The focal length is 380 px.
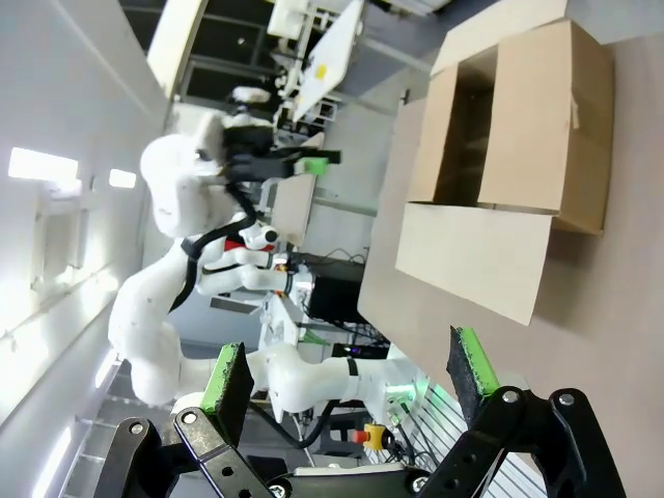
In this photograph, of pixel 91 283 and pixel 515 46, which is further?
pixel 91 283

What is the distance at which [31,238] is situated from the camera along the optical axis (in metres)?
2.033

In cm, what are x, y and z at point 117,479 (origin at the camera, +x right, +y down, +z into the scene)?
(-5.3, 5.5, 7.2)

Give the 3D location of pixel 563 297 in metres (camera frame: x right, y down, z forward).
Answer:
(0.302, 0.051, 0.428)

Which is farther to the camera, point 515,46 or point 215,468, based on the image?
point 515,46

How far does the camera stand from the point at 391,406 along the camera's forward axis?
3.029ft

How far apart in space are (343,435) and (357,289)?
111.1 centimetres

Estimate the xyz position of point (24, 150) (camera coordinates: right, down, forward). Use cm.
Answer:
(-193.5, -67.1, 173.1)

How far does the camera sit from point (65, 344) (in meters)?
2.801

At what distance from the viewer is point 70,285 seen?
9.354 ft

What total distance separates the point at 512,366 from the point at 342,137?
4.176 metres

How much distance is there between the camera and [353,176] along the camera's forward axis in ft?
12.442

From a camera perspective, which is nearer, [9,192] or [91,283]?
[9,192]

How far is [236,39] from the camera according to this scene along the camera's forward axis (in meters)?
5.295

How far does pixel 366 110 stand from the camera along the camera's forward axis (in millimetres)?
3716

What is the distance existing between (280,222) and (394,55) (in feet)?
4.104

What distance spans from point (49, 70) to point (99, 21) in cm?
78.3

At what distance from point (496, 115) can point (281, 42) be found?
17.075 feet

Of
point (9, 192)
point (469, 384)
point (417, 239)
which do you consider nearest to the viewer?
point (469, 384)

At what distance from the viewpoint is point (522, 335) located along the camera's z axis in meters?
0.490

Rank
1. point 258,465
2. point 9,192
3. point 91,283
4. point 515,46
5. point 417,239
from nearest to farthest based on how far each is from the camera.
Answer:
1. point 515,46
2. point 417,239
3. point 9,192
4. point 258,465
5. point 91,283

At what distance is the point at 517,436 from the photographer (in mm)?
89

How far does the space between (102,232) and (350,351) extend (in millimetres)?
3066
